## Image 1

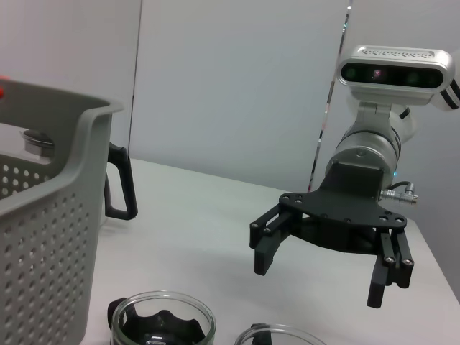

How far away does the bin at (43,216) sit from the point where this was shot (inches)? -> 9.6 inches, roughly.
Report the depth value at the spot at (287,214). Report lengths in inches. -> That's 14.0 inches.
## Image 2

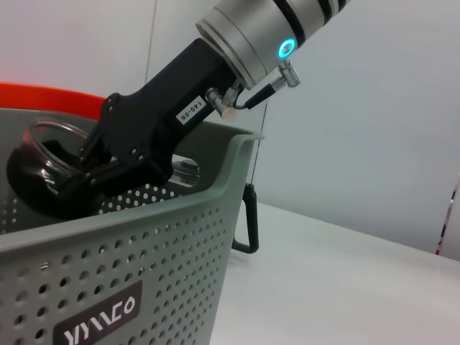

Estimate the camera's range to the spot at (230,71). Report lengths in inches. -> That's 11.8 inches.
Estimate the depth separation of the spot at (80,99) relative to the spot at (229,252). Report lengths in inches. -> 3.8 inches, approximately.
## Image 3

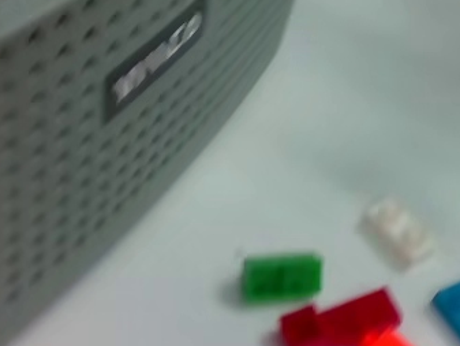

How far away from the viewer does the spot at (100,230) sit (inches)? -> About 12.0 inches.
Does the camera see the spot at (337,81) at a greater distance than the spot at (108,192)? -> yep
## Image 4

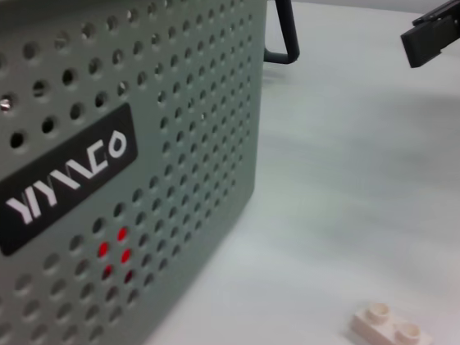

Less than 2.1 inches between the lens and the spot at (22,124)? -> nope
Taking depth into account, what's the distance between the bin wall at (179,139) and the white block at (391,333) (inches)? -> 4.9 inches or so.
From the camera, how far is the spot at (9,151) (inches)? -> About 5.0 inches from the camera.
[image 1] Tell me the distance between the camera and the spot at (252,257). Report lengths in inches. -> It's 21.4 inches away.
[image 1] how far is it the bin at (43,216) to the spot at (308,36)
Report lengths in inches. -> I'd say 27.0 inches.
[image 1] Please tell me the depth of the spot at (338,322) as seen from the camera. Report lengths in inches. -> It's roughly 17.1 inches from the lens.
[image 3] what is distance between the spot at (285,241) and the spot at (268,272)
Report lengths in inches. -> Somewhere around 1.2 inches.
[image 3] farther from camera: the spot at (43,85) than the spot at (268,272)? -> nope
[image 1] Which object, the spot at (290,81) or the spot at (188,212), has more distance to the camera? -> The spot at (290,81) is further.
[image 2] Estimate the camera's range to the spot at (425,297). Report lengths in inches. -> I'd estimate 22.8 inches.
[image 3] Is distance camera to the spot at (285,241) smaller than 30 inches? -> yep
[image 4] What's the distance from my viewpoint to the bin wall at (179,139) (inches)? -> 7.9 inches, roughly.
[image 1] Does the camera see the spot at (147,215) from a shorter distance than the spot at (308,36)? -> yep
